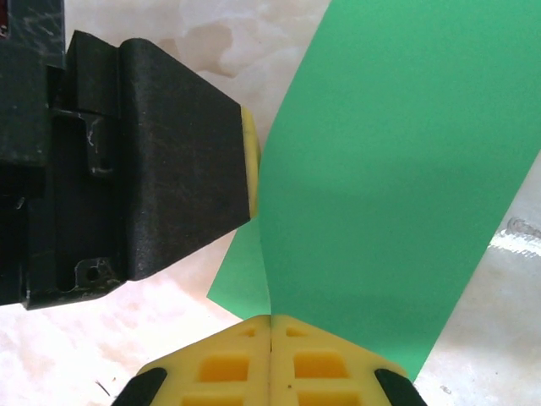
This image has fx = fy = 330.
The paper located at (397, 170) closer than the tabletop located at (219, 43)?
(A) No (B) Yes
(B)

